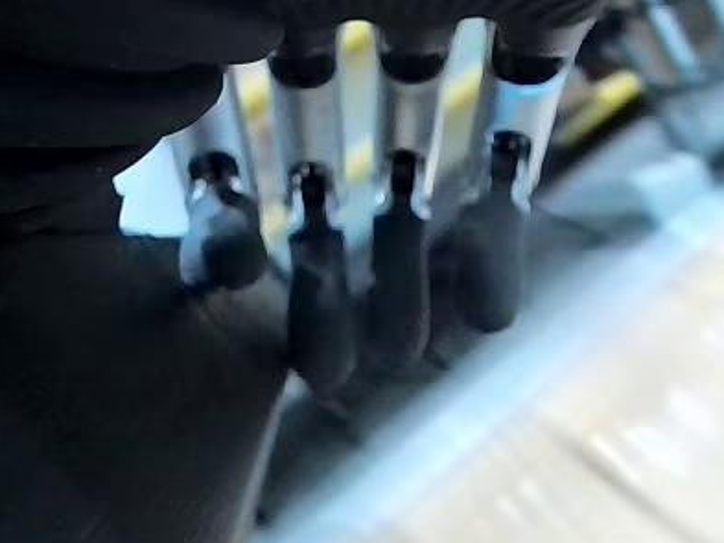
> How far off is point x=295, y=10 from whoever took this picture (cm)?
8.0
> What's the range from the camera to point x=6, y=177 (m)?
0.065
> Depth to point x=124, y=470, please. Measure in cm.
8.1
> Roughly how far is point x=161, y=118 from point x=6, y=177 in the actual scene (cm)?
2.0
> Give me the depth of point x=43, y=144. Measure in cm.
5.9
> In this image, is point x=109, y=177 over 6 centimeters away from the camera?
Yes.
